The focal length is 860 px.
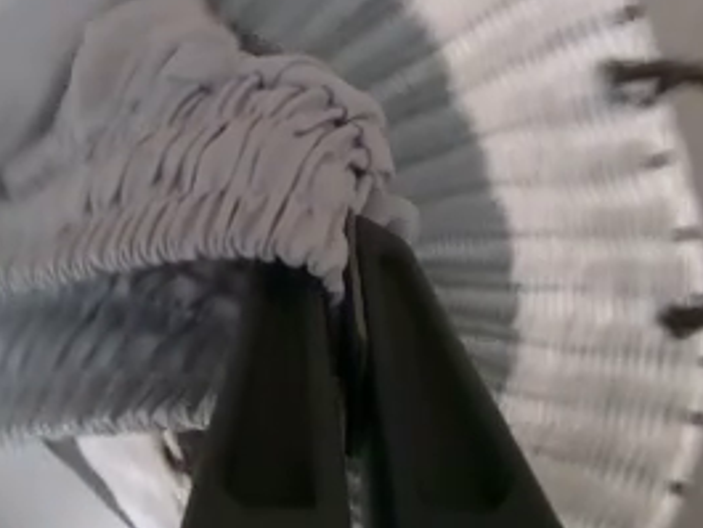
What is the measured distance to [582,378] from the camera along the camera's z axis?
53.0 centimetres

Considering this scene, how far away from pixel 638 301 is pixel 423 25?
0.698 feet

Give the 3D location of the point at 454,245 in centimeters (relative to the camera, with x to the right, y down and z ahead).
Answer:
(7.2, -1.4, 63.7)

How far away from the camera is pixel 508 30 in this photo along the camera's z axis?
0.507 meters

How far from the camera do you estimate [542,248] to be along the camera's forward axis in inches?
22.20

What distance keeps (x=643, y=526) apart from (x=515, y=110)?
244 mm

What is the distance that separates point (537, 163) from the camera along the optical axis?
0.539 m

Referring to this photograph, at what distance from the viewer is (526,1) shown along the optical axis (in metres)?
0.485

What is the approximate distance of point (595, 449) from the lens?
0.504 meters

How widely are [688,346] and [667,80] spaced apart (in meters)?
0.138

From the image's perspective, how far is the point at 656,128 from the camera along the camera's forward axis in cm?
45.6

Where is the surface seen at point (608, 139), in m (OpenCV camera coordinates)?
(0.136, -0.067, 0.483)

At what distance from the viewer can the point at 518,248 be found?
0.584 meters

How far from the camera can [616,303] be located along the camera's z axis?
1.686 feet

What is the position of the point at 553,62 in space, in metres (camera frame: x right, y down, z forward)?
(0.110, -0.112, 0.493)

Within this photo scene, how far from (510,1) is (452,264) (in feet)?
0.680

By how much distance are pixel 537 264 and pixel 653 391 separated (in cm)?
11.8

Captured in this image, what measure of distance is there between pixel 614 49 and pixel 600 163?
6.5 centimetres
